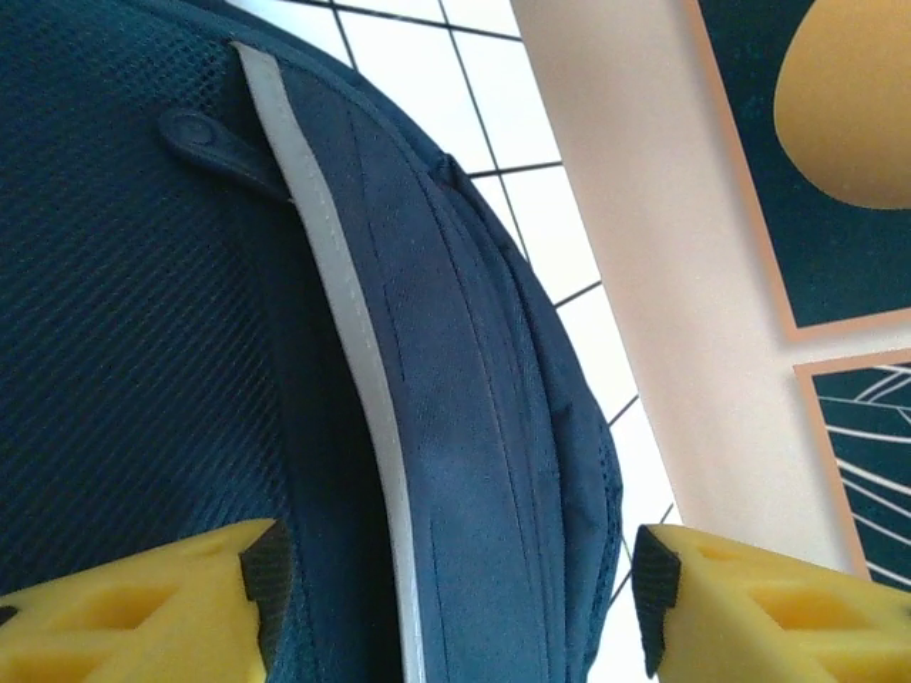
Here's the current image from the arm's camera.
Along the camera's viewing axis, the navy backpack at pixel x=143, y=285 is 107 mm out.
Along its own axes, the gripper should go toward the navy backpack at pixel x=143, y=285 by 61 mm left and 35 mm up.
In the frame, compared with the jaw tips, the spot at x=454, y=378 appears higher.
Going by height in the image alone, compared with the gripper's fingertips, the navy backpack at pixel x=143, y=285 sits higher.
